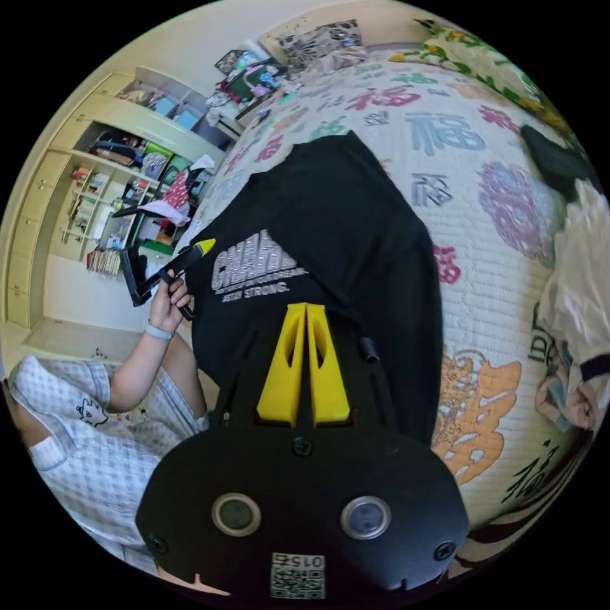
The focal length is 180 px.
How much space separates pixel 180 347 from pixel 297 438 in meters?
0.58

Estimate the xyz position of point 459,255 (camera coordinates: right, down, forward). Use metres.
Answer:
(0.159, -0.057, 0.140)

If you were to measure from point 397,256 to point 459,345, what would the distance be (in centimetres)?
11.2

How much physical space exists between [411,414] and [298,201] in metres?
0.34

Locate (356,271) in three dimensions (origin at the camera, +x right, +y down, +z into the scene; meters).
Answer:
(0.059, -0.046, 0.201)

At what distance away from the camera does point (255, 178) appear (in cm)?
37.1

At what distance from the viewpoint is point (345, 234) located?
0.703ft

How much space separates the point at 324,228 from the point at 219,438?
9.87 inches

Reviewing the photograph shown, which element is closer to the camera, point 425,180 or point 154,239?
point 425,180

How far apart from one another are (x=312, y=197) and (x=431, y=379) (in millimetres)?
292

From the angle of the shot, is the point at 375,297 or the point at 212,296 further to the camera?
the point at 212,296

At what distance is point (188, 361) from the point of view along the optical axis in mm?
458

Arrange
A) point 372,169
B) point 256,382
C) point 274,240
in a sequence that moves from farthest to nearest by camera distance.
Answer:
point 274,240, point 372,169, point 256,382

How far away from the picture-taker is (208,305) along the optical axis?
1.294 ft

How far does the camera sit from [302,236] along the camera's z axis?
25.1 cm

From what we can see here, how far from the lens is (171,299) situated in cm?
30.4

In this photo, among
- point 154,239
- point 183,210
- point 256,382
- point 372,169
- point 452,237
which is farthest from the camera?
point 154,239

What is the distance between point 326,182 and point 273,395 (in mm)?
300

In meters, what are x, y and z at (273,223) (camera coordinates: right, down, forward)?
(-0.059, -0.156, 0.298)

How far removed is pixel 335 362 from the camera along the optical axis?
0.08 metres

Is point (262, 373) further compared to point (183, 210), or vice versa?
point (183, 210)

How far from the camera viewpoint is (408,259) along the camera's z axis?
0.17 m

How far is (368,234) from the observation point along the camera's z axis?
0.646 ft
